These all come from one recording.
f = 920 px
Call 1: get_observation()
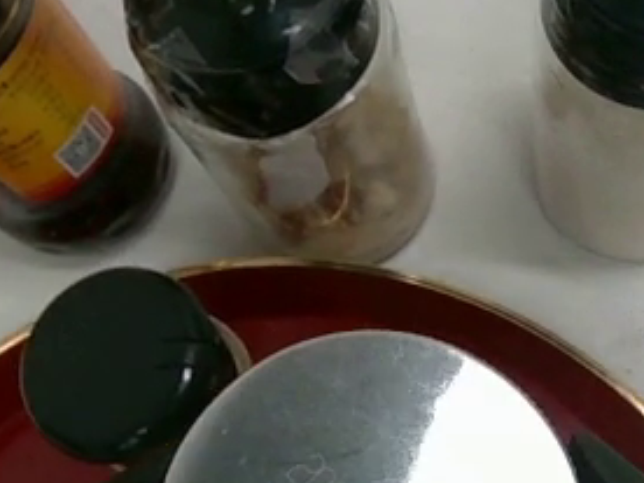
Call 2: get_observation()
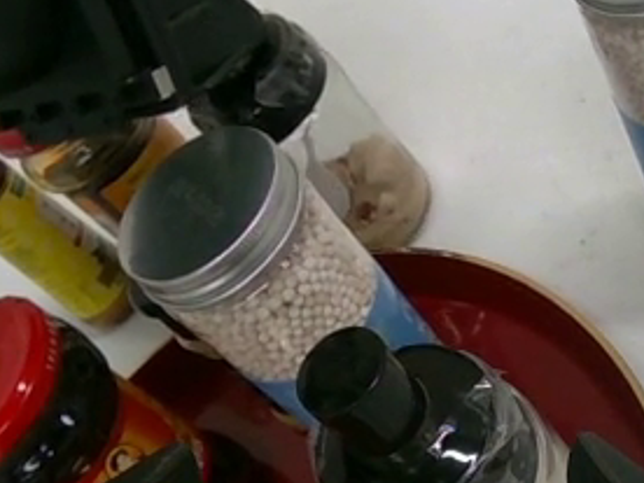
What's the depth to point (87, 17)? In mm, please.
276 mm
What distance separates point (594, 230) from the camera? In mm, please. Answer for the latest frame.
385 mm
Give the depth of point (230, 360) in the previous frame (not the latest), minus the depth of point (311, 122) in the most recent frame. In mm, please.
-187 mm
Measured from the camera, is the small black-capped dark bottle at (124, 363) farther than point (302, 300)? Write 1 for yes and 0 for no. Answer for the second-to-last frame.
0
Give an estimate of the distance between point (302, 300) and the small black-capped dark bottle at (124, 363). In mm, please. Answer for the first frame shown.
107 mm
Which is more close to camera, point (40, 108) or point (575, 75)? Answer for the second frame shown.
Point (40, 108)
